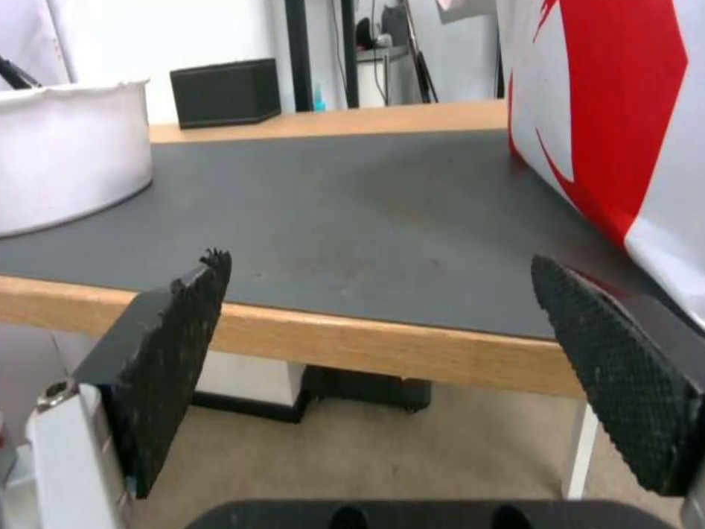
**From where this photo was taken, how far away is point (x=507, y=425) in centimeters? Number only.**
111.5

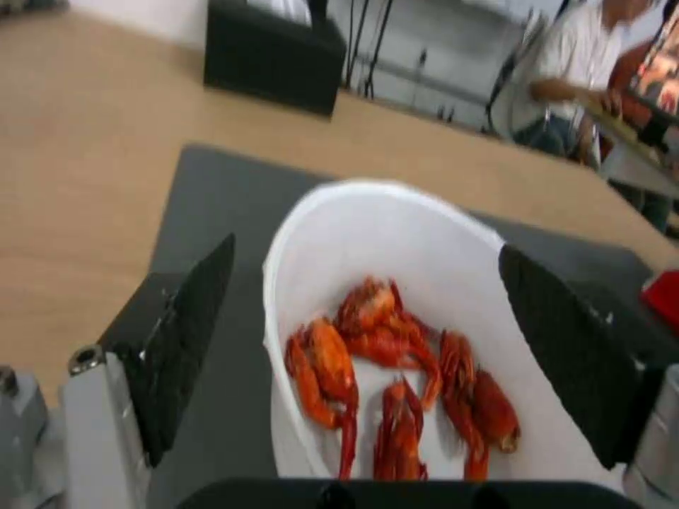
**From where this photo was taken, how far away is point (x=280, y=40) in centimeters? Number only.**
50.4

